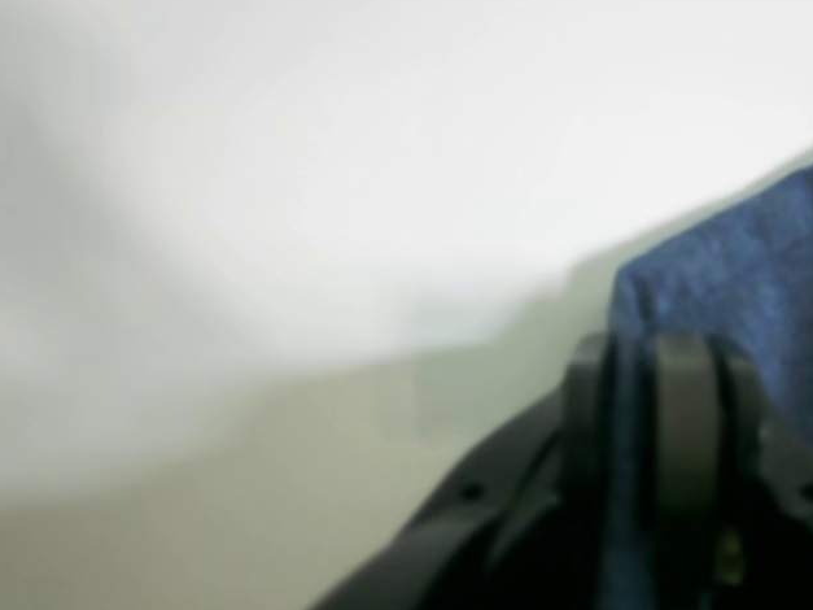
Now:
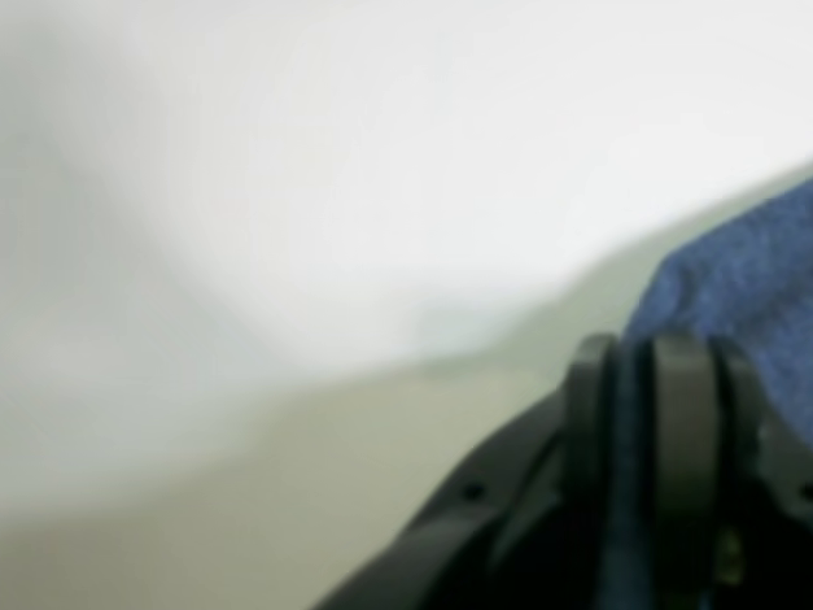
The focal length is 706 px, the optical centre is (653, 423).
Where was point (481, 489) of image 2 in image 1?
on the gripper
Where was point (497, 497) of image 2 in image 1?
on the gripper
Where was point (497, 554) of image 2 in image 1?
on the gripper
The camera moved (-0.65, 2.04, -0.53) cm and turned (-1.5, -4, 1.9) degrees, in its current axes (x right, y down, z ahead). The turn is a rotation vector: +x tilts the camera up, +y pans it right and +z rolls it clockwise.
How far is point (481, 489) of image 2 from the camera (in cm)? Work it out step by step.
Same point in image 1: it moves with the camera, so can't triangulate
Estimated depth ≈ 8.6 cm
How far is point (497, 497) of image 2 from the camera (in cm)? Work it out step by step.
Same point in image 1: it moves with the camera, so can't triangulate
Estimated depth ≈ 8.4 cm
